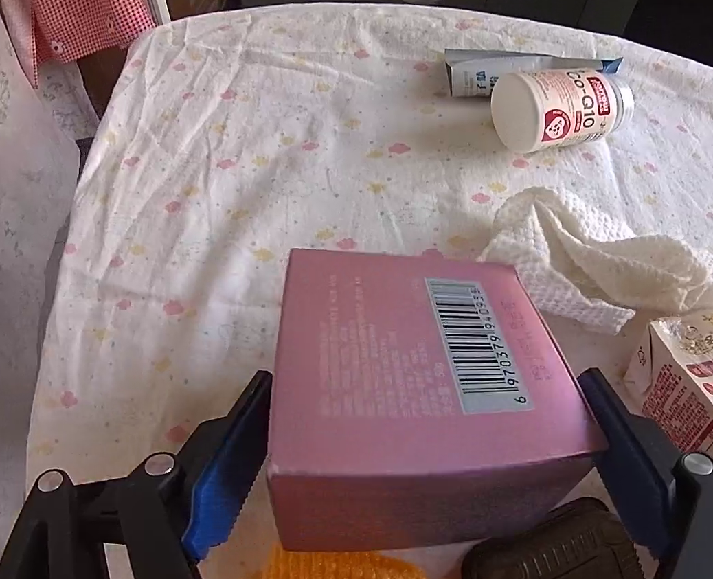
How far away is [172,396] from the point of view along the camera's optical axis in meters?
0.171

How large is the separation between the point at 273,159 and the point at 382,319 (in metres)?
0.148

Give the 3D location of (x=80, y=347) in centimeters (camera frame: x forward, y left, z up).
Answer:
(18.2, 14.3, -3.1)

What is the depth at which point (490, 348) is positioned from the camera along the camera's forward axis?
0.349 ft

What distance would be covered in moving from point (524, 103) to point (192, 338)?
202mm

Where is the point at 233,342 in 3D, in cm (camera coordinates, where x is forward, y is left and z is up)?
(18.2, 5.5, -2.4)

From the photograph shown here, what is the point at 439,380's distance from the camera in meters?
0.097

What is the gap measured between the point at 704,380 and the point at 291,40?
302mm

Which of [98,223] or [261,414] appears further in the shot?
[98,223]

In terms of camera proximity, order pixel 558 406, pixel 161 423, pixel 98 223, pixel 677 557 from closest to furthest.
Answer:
pixel 677 557, pixel 558 406, pixel 161 423, pixel 98 223

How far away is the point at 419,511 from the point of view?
8.9 centimetres

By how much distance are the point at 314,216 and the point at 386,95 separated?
10.1 cm

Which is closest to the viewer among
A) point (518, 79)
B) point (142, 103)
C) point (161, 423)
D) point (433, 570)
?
point (433, 570)

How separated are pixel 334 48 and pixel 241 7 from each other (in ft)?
4.464

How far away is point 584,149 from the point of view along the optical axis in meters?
0.226

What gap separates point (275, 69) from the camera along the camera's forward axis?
24.9cm

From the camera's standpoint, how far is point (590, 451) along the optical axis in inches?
3.13

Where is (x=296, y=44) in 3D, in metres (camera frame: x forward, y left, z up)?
(0.249, 0.046, 0.162)

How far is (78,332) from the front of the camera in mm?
185

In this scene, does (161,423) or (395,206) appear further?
(395,206)

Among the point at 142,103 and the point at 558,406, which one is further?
the point at 142,103

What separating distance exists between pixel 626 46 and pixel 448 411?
331 millimetres

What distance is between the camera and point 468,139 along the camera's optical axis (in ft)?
0.751
